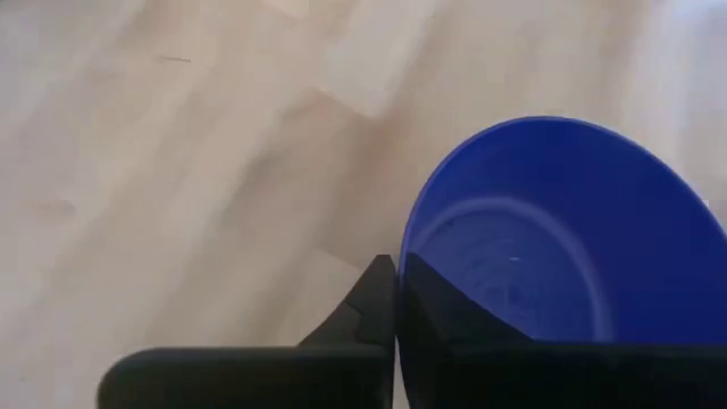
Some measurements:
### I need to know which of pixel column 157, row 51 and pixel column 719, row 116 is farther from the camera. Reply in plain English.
That's pixel column 719, row 116.

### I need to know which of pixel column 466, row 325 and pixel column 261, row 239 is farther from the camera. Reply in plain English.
That's pixel column 261, row 239.

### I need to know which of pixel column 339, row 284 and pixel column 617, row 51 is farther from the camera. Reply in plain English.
That's pixel column 617, row 51.

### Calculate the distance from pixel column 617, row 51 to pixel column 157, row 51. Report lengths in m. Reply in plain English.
Roughly 0.30 m in a straight line.

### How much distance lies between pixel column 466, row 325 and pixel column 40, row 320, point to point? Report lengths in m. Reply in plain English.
It comes to 0.17 m.

